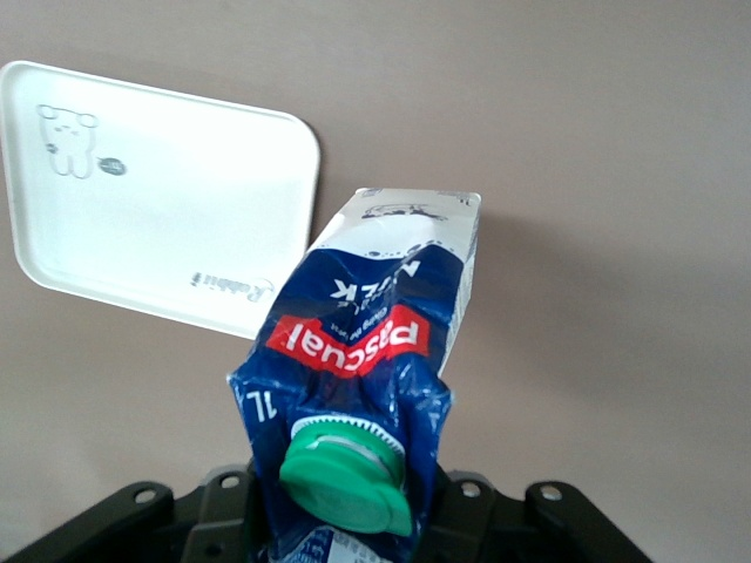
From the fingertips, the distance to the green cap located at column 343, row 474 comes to 0.061 m.
